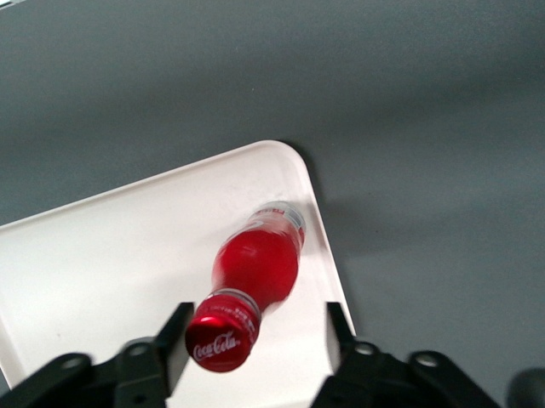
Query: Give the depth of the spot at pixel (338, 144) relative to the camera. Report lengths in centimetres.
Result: 28.6 centimetres
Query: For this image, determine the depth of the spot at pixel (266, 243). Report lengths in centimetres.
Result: 18.7 centimetres
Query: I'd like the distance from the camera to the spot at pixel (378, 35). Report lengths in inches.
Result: 10.6 inches
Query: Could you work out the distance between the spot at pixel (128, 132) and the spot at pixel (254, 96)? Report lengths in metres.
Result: 0.122 metres
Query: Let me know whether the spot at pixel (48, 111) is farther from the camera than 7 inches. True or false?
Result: True
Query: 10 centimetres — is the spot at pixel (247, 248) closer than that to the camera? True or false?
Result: False
